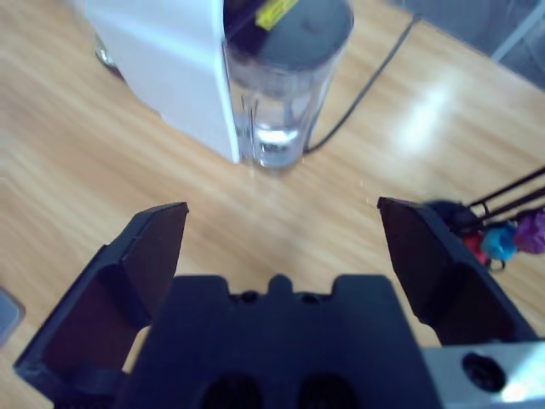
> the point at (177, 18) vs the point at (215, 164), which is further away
The point at (215, 164), it's more distant.
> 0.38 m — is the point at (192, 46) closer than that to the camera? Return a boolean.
True
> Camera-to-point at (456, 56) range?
Around 0.426 m.
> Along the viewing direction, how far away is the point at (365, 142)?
Roughly 0.362 m from the viewpoint.
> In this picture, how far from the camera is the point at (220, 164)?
0.335 m or so.
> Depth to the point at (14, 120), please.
I'd estimate 0.332 m.
